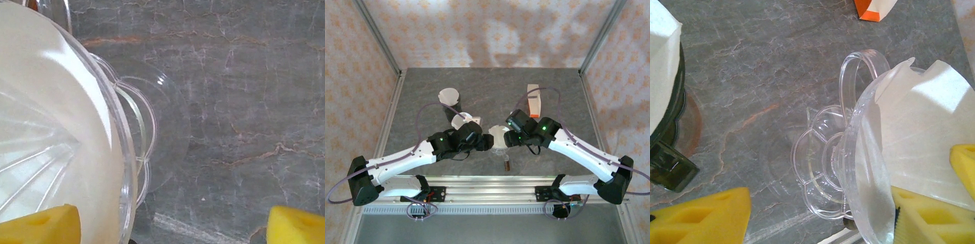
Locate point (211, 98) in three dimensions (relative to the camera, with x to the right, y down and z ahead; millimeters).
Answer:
(43, -20, 263)

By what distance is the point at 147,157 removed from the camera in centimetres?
27.4

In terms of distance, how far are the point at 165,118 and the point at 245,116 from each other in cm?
7.0

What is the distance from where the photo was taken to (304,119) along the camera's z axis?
0.25 meters

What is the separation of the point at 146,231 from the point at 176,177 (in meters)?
0.06

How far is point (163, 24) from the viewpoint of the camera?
26.5 centimetres

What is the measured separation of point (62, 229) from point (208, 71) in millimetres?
205

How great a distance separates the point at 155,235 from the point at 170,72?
0.15 metres

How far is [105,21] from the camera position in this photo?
271 millimetres

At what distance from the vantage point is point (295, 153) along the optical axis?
257 millimetres

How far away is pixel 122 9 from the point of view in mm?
269

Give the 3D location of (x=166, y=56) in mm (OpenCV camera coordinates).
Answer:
(3, -58, 266)

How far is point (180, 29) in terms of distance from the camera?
0.26 m

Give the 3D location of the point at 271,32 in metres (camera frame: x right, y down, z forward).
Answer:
(0.093, -0.077, 0.253)

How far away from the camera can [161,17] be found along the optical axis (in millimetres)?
265

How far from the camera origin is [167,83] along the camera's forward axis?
26.7 cm

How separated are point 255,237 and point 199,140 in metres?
0.10

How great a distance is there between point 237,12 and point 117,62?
0.375ft
